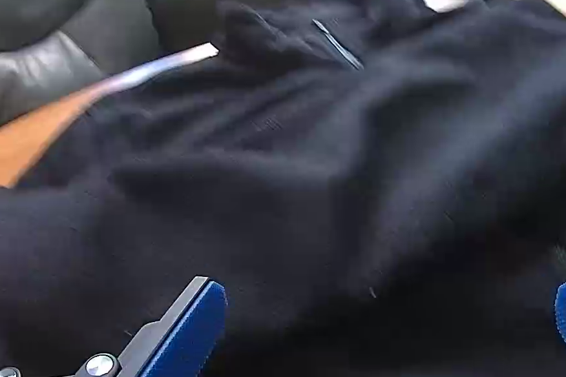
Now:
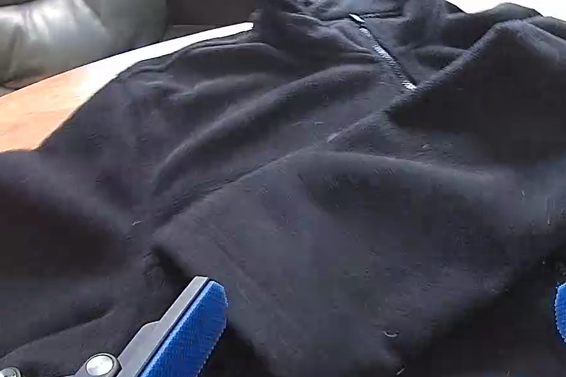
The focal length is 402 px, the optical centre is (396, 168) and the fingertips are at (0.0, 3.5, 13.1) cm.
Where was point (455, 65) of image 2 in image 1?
[418, 58]
